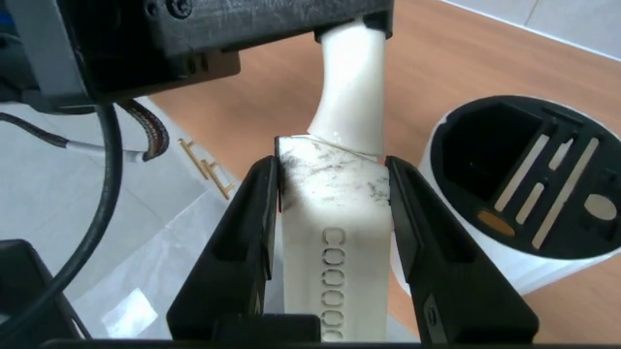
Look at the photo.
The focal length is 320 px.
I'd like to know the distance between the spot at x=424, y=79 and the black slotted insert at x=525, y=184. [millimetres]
417 mm
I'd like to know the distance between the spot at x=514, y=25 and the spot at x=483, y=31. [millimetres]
64 mm
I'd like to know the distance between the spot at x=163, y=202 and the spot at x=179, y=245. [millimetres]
233 mm
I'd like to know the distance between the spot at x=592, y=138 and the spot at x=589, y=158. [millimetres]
18 mm
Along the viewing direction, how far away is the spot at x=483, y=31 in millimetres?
669 mm
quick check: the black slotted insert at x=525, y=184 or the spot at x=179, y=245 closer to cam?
the black slotted insert at x=525, y=184
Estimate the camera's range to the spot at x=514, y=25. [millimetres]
664 mm
